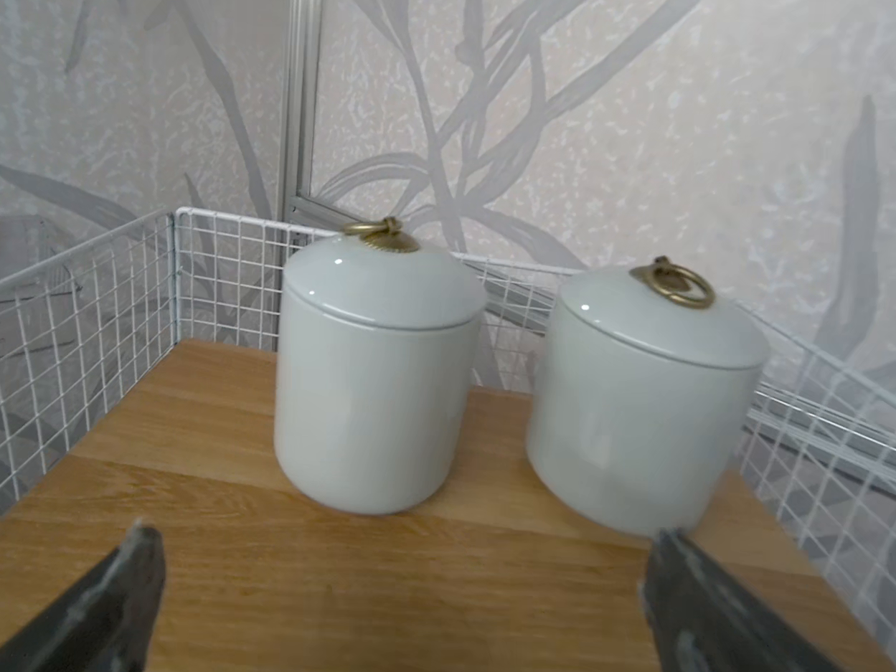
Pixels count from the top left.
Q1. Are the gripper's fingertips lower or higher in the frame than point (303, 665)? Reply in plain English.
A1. The gripper's fingertips are higher in the frame.

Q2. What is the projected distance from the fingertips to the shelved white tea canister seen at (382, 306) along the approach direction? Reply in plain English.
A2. For the fingertips to be even with the shelved white tea canister seen at (382, 306), the arm must advance 0.08 meters.

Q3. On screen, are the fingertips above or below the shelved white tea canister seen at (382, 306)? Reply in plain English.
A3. In the picture, the fingertips are below the shelved white tea canister seen at (382, 306).

